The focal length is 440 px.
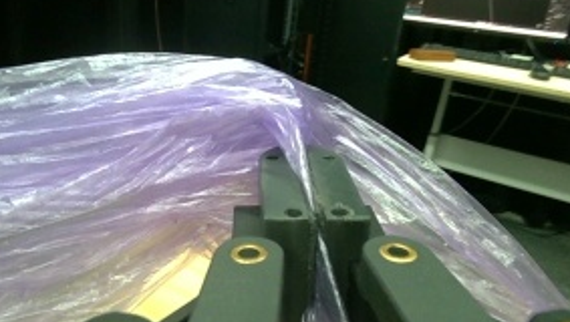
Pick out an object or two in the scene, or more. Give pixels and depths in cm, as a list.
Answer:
- white desk (558, 87): 137.9 cm

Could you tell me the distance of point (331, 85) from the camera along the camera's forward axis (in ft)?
6.61

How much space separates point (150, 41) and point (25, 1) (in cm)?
43.2

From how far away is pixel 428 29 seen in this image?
174.3cm

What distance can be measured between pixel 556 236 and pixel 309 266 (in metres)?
2.25

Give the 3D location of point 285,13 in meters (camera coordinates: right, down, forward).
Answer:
(-0.002, -0.704, 2.063)

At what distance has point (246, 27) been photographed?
1.60 meters

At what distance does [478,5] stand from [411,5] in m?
0.24

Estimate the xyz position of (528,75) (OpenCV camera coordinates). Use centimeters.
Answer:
(78.8, -27.9, 145.4)

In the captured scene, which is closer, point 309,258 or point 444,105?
point 309,258

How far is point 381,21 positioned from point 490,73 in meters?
0.46

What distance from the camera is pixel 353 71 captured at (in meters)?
1.86

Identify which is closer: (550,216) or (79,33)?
(79,33)

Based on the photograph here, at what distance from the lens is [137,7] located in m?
1.51

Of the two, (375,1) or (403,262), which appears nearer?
(403,262)

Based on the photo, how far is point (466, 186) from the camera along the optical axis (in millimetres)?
2091

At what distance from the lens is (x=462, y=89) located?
1866 millimetres

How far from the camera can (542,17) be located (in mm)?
1609
